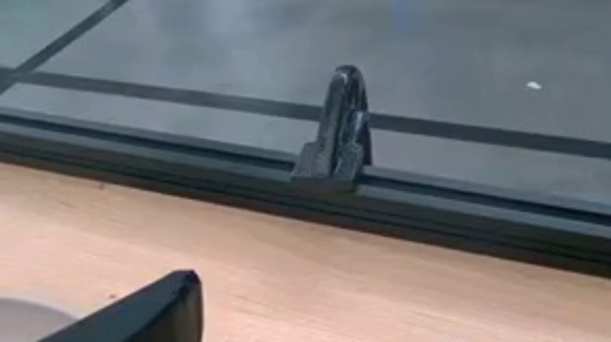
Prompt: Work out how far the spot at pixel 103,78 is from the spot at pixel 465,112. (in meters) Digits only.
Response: 1.11

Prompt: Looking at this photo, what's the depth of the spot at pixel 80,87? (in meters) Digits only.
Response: 2.13

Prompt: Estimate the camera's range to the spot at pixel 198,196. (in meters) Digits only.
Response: 0.31

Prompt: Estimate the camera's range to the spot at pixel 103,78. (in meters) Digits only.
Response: 2.14

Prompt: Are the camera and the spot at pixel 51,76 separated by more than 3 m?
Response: no

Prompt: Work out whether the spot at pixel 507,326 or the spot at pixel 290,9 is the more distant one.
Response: spot at pixel 290,9

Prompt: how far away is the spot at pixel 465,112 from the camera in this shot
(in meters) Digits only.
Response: 1.72

